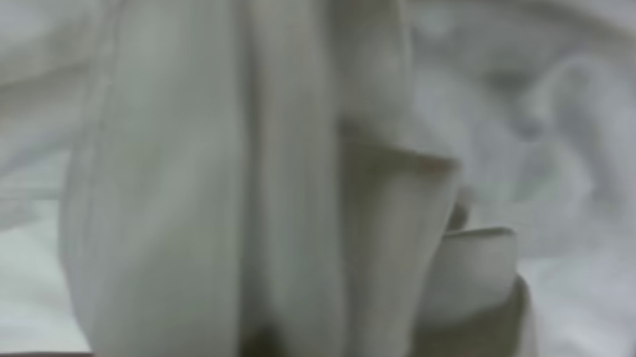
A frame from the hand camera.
in gripper frame, up/down to the cloth at <528, 49>? Roughly is fine. Answer: 22 millimeters up
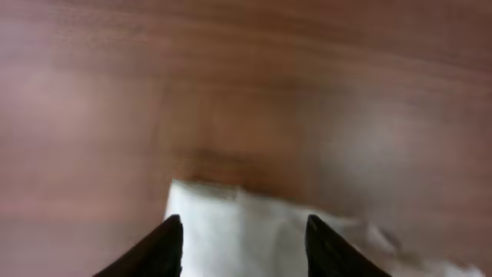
in gripper frame, up/down to the white fabric at <244, 228>? Roughly is fine. Answer: 81 millimeters down
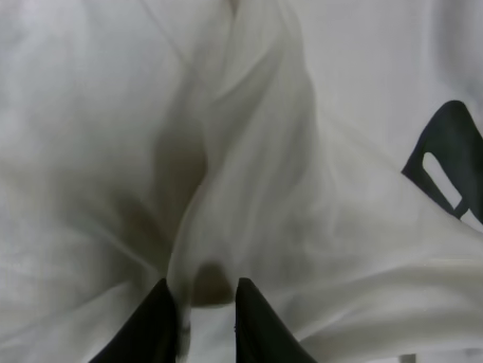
in gripper frame, up/down to the white fabric at <117, 146>? Roughly is fine. Answer: 39 millimeters up
